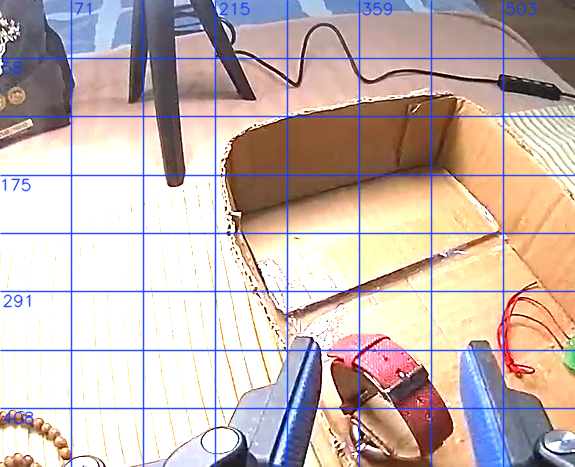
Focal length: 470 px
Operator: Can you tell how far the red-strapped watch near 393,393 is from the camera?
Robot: 0.161 m
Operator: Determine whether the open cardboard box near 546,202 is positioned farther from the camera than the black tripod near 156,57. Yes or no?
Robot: no
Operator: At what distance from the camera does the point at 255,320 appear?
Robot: 0.254 m
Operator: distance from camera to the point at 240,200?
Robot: 0.285 m
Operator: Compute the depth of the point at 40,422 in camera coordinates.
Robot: 0.209 m
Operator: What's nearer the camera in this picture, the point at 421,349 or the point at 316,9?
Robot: the point at 421,349
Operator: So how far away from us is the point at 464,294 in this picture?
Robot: 0.256 m
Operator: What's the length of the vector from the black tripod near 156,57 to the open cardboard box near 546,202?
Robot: 0.272 m
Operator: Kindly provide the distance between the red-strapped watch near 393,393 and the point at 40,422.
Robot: 0.182 m
